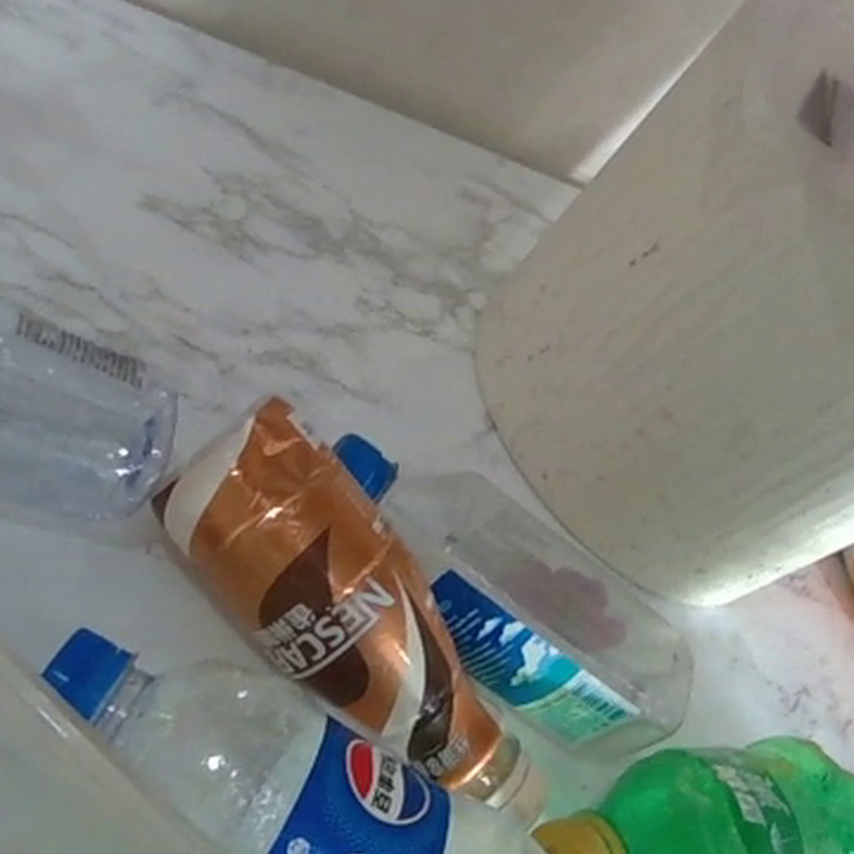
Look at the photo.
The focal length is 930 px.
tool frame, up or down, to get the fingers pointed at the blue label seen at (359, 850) It's down.
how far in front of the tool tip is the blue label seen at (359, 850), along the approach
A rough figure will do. Something like 7cm.
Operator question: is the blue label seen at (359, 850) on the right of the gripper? No.
